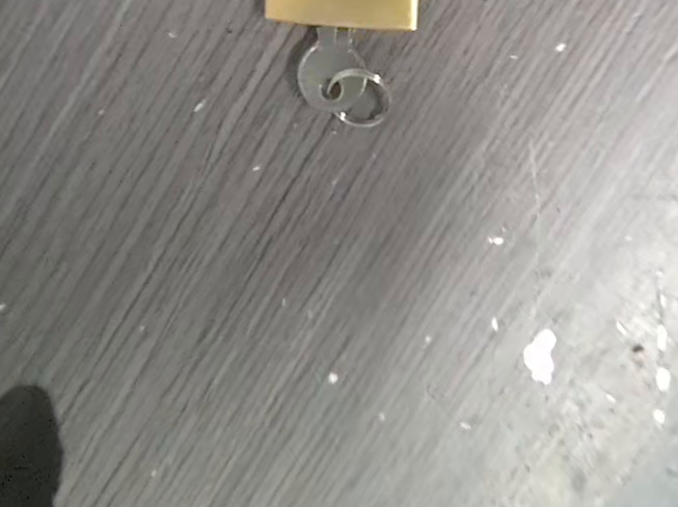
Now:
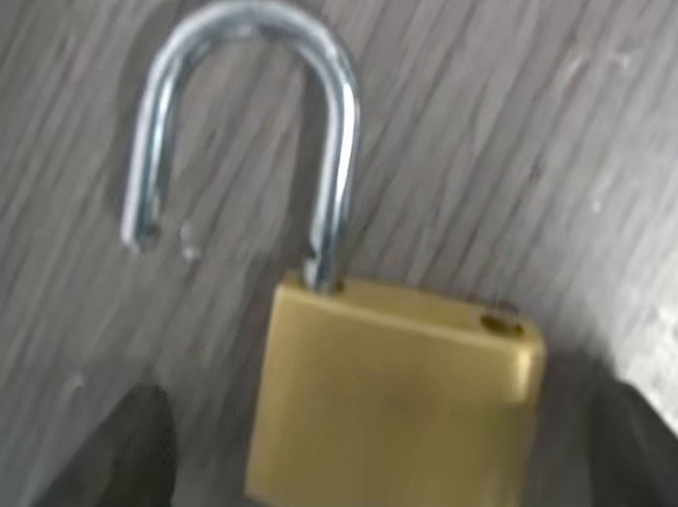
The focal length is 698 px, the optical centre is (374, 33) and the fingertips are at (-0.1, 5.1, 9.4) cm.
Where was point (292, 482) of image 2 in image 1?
[291, 2]
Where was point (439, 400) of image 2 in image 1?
out of view
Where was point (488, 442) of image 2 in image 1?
out of view
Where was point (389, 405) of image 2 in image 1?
out of view
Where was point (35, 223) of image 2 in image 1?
out of view
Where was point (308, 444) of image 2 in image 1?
out of view
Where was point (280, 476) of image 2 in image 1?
out of view
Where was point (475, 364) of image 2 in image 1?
out of view
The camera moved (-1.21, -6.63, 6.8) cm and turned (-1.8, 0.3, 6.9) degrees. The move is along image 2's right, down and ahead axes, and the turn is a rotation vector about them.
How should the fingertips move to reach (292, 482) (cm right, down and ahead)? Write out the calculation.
Match in image 1: (291, 2)
Lens distortion: small
With the camera's turn undone = (291, 2) rotated by (1.8, -0.3, -6.9) degrees = (283, -10)
Shift in y = -10 - 482 = -492 px
Pixels from centre = -10 - 33 = -43 px
Depth = (focal length * move down - pixels from centre * move ahead) / shift = (698 * (-6.63) - (-43) * 6.8) / (-492) = (-4627.74 - (-292.4)) / (-492) = -4335.34 / (-492) = 8.8 cm
Right of the camera ≈ -1.1 cm
Down from the camera ≈ 5.3 cm
Offset = (right, down, depth) - fingertips = (-1.1, 5.3, 8.8) - (-0.1, 5.1, 9.4) = (-1.0, 0.2, -0.6) cm
Would the fingertips close on that exact spot? yes
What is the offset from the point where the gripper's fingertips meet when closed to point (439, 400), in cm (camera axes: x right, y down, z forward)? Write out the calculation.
Match in image 1: out of view, so can't triangulate
Estimated depth ≈ 8.7 cm
Right of the camera ≈ 0.8 cm
Down from the camera ≈ 4.3 cm
Offset = (right, down, depth) - fingertips = (0.8, 4.3, 8.7) - (-0.1, 5.1, 9.4) = (0.9, -0.8, -0.7) cm
Would the fingertips close on that exact spot? maybe
